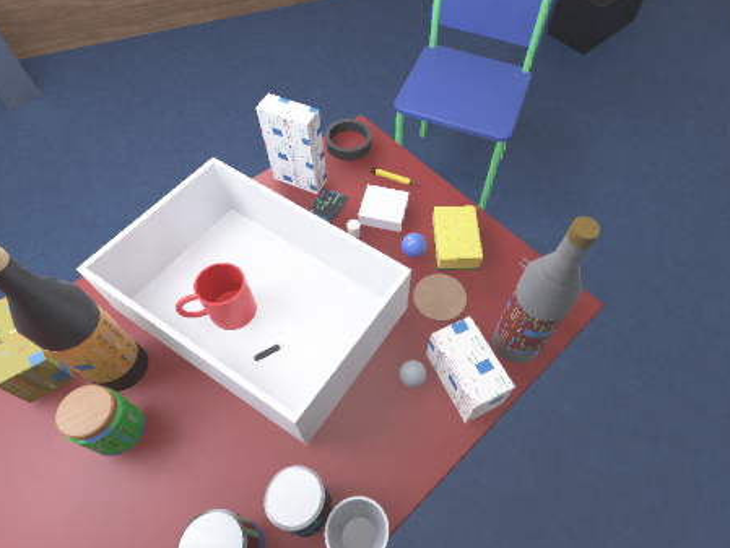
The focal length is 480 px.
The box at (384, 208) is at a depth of 87.0 centimetres.
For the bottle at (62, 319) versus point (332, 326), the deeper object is point (332, 326).
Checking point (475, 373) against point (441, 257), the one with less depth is point (475, 373).
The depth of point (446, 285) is 81.0 centimetres.
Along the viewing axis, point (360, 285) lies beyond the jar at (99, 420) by 20.2 centimetres.
